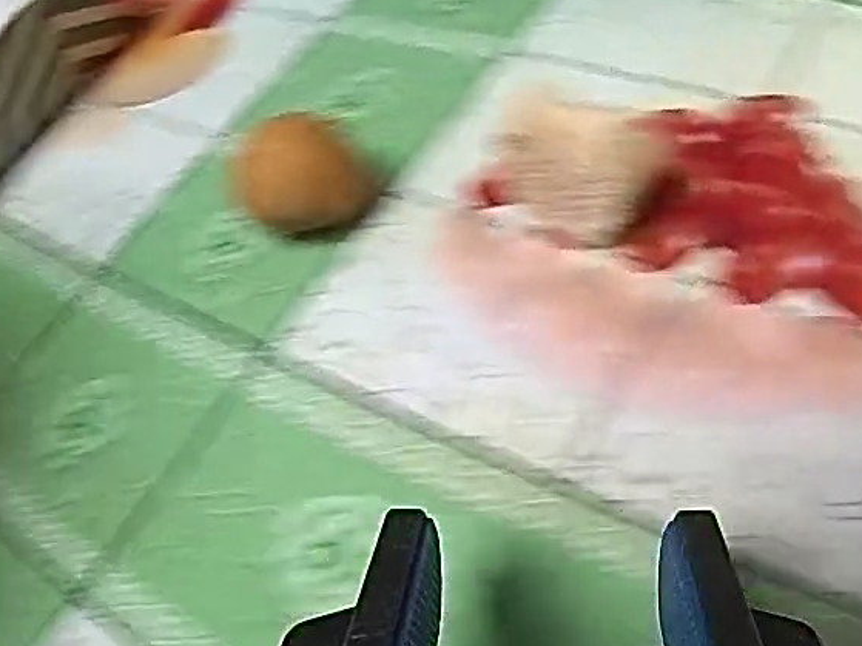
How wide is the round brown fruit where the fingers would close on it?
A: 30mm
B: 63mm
A
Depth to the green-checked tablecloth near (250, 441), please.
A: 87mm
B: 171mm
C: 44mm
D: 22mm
B
